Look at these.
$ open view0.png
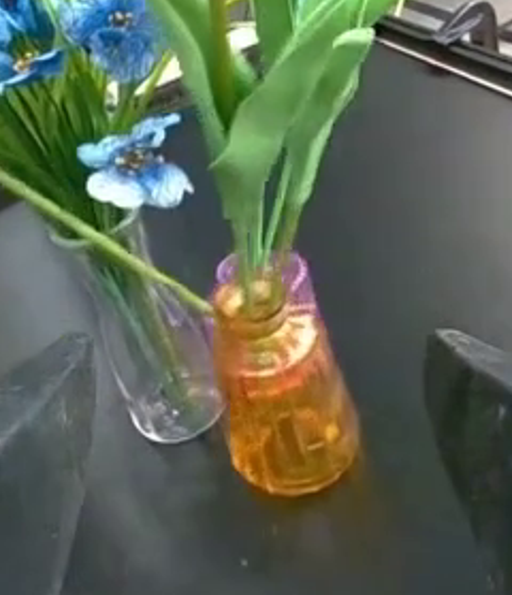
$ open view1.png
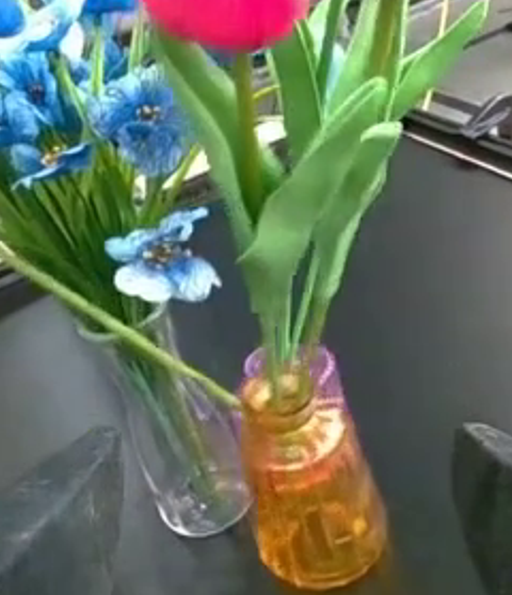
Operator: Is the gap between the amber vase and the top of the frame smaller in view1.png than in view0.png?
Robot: No
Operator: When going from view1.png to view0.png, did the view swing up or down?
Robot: Down
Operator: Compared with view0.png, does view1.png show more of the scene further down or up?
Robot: Up
